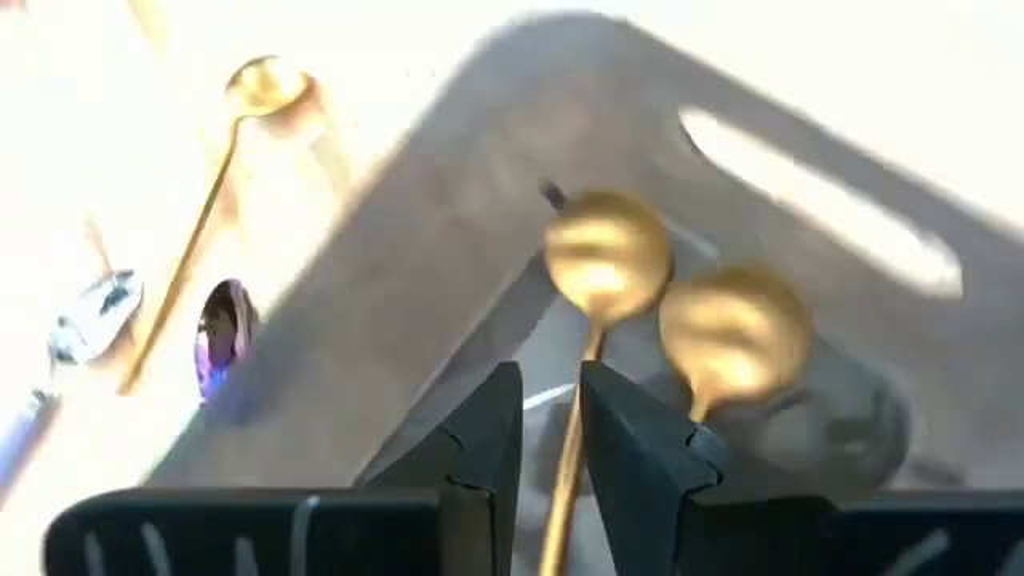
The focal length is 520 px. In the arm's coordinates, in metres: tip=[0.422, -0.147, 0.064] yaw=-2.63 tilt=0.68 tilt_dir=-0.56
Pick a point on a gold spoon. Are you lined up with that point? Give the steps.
Gold spoon: at (605, 239)
Where the gripper would land, going straight down: (611, 388)
Offset right in the picture: about 0.003 m
Offset up in the picture: about 0.043 m
Picture right, in the arm's axes = (cos(yaw), sin(yaw)) = (cos(-2.63), sin(-2.63)) = (-0.872, -0.490)
Picture up, in the arm's axes = (-sin(yaw), cos(yaw)) = (0.490, -0.872)
Move = offset right * picture right + offset up * picture up = 0.003 * (-0.872, -0.490) + 0.043 * (0.490, -0.872) = (0.018, -0.039) m
Target = tip + move = (0.422, -0.147) + (0.018, -0.039) = (0.440, -0.186) m
Distance to move = sqrt(0.018^2 + (-0.039)^2) = 0.043 m
Lined up (within 0.02 m)? 0.043 >= 0.02, so no
